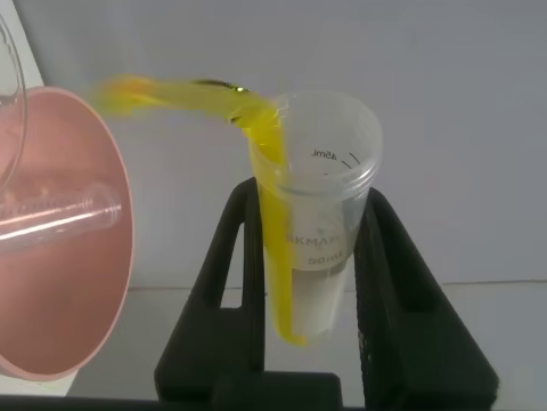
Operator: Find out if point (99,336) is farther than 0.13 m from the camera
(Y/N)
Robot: Y
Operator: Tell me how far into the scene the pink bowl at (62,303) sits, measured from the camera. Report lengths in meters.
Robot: About 0.233 m
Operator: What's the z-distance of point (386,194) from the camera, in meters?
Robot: About 0.337 m
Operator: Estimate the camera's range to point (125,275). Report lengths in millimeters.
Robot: About 253 mm
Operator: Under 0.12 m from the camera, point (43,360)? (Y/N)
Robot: N
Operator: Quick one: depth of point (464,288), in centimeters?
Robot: About 39.8 cm
